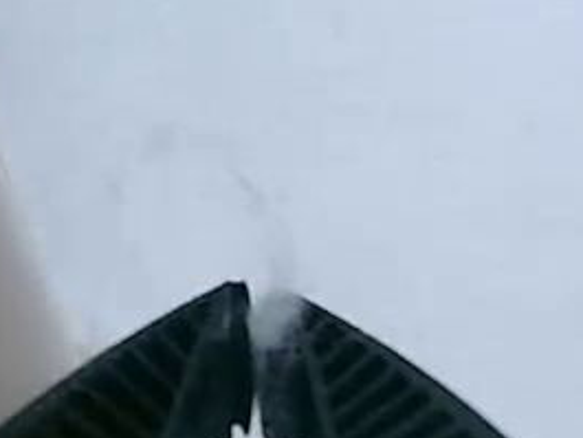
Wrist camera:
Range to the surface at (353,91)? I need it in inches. about 12.5 inches
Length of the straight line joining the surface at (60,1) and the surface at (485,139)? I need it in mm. about 157 millimetres
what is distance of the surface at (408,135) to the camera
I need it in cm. about 30.7 centimetres
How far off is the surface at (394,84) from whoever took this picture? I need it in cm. about 31.9 centimetres
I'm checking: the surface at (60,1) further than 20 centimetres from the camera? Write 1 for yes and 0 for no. 1
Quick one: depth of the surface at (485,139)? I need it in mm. about 305 millimetres
